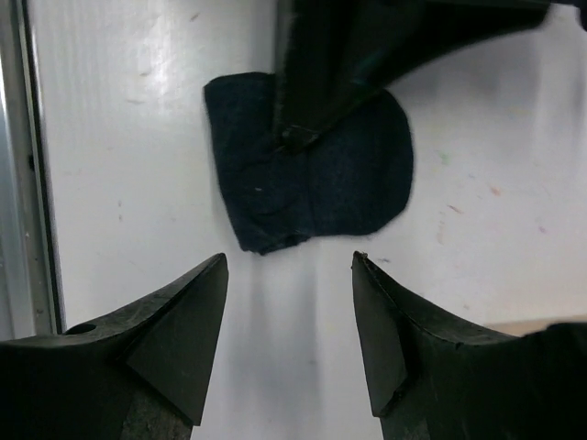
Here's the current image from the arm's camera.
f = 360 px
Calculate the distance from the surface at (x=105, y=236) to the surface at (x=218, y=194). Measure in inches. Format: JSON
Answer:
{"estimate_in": 2.6}
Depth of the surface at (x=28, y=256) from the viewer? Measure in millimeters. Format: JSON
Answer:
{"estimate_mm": 189}
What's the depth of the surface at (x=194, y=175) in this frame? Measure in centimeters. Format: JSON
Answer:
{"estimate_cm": 19.5}
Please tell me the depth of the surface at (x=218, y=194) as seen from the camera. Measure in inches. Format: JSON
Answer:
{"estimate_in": 7.8}
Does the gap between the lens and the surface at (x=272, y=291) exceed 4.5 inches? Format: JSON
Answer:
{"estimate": true}
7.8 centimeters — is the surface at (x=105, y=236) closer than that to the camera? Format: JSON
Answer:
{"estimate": false}
